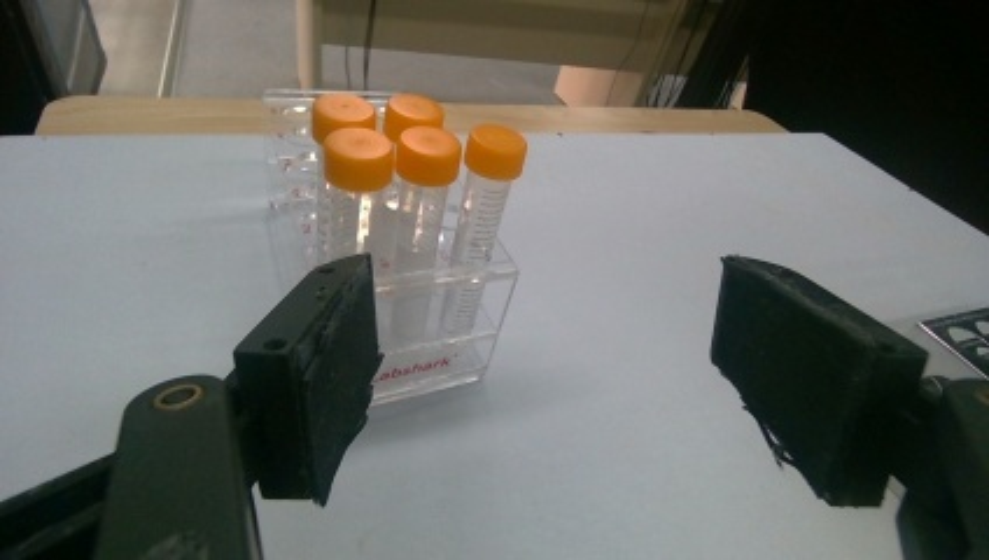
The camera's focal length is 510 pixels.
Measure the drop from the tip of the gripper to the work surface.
About 4.8 in.

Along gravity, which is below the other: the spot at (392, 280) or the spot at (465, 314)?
The spot at (465, 314).

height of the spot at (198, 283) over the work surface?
About 0.0 in.

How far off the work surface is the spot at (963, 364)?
About 2.8 in.

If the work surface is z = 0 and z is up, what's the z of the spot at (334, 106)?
About 4.8 in.

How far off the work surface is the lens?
About 7.9 in.

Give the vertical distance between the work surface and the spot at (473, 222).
About 3.5 in.

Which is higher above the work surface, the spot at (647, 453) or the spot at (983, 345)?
The spot at (983, 345).

